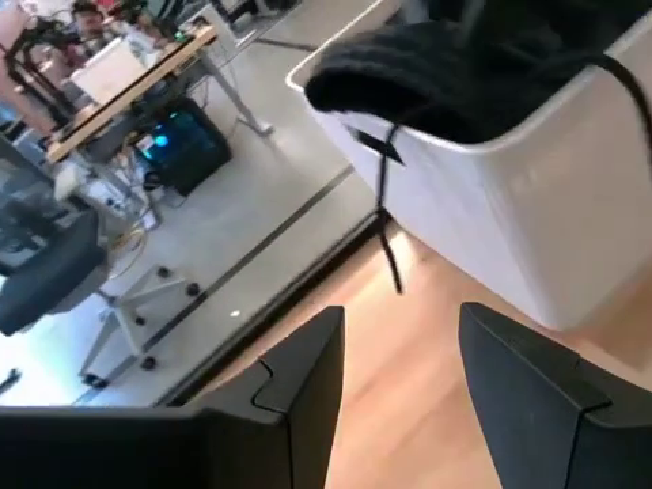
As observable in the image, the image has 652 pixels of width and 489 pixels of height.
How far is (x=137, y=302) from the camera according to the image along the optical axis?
233.8 centimetres

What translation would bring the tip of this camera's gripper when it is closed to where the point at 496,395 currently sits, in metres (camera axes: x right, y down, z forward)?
(0.014, 0.009, -0.028)

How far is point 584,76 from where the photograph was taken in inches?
8.17

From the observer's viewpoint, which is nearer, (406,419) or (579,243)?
(579,243)

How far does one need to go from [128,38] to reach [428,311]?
122.41 inches

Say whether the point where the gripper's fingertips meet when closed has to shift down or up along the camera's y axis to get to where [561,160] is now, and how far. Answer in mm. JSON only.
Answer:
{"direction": "up", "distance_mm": 66}

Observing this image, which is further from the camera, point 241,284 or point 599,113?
point 241,284

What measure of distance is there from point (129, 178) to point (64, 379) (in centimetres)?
151.3

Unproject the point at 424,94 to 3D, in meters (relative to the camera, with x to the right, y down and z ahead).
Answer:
(0.058, -0.088, 0.256)

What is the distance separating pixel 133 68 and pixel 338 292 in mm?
2880

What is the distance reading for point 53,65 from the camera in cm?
293.2

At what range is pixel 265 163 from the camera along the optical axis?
305.2 centimetres

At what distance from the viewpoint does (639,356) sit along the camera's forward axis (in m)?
0.310

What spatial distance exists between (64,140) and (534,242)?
313.8cm

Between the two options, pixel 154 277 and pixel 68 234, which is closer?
pixel 68 234

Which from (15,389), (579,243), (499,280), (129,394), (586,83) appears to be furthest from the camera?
(15,389)

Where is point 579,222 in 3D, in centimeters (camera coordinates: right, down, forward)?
(16.5, -1.5, 27.4)

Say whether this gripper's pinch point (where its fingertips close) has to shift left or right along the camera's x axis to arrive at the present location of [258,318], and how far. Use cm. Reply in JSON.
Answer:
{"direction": "left", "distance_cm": 10.0}

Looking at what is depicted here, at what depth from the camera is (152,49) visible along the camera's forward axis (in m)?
2.931

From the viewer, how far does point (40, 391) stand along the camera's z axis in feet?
8.016

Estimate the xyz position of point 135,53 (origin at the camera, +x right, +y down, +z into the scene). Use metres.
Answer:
(-1.225, -1.231, 2.921)

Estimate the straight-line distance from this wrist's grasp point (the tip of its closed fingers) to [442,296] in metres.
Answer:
0.352

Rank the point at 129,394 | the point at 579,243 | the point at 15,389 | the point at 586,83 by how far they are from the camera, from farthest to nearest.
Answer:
1. the point at 15,389
2. the point at 129,394
3. the point at 579,243
4. the point at 586,83

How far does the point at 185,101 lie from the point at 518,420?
3.422 meters

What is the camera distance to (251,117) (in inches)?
138.16

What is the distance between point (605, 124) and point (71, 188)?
6.853 feet

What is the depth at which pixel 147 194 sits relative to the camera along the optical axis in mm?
3409
